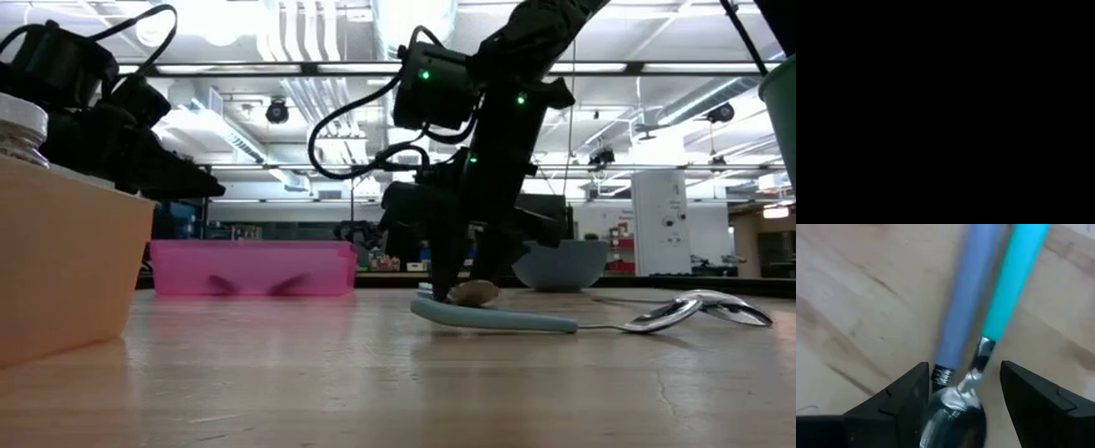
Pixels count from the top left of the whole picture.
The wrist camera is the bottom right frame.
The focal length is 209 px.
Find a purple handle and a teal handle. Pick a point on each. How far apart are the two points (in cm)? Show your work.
Purple handle: at (963, 300), depth ≈ 11.2 cm
Teal handle: at (1015, 282), depth ≈ 9.7 cm
Gap in the image plane ≈ 2.4 cm
Depth gap = 11.2 - 9.7 = 1.5 cm
Distance = √(gap in the image plane² + depth gap²) = √(2.4² + 1.5²) = 2.8 cm
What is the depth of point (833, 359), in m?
0.12
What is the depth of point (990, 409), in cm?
11.5
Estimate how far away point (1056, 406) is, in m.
0.07
